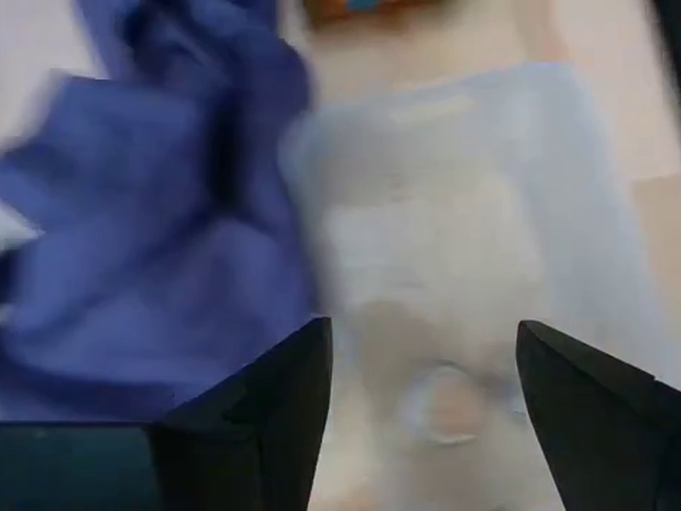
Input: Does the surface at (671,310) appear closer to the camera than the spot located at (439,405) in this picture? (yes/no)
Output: No
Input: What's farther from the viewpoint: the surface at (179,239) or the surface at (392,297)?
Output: The surface at (392,297)
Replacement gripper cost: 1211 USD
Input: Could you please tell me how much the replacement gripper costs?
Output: The replacement gripper costs 1211 USD.
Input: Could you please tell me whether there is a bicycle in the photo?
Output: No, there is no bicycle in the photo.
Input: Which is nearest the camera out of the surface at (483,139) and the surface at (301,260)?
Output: The surface at (301,260)
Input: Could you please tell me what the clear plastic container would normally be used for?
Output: Storing or holding things
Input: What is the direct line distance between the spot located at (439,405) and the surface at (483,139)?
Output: 16.9 cm
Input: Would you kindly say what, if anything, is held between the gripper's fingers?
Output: Nothing visible
